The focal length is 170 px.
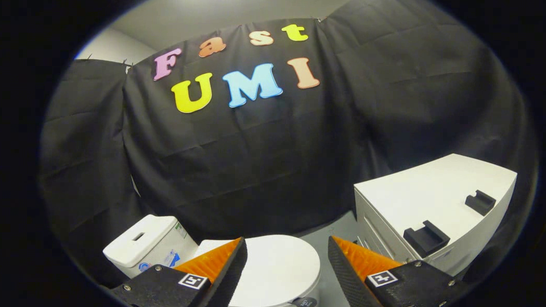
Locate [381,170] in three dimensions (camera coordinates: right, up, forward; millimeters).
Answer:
(737, -120, 985)

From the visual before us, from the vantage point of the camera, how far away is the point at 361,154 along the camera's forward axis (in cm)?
109.7

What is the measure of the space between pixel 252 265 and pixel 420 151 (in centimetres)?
93.8

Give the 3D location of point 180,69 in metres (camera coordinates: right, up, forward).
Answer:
(-0.782, 0.813, 1.089)

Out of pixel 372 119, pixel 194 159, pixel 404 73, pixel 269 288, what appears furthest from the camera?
pixel 194 159

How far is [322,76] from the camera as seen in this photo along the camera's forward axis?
109.5 centimetres

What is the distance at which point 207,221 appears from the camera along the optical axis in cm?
109.8

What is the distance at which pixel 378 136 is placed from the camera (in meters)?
0.909

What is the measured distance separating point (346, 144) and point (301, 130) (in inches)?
13.60

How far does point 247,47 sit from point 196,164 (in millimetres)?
1087

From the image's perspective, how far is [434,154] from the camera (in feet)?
1.783

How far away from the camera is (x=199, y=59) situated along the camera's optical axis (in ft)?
3.593

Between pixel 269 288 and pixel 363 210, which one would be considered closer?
pixel 269 288

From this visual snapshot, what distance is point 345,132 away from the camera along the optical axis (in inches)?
43.87

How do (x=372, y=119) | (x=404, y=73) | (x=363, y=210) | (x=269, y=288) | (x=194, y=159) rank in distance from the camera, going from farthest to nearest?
(x=194, y=159)
(x=372, y=119)
(x=404, y=73)
(x=363, y=210)
(x=269, y=288)

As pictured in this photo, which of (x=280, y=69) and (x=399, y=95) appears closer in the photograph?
(x=399, y=95)

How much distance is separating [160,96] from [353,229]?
1.866m

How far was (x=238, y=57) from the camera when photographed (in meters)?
1.080

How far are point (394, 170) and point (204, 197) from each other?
1282mm

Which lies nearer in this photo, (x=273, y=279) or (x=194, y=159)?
(x=273, y=279)

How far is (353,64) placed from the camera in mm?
904

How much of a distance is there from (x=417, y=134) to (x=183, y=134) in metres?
1.418

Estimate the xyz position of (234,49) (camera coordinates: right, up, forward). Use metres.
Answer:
(-0.325, 0.957, 1.086)
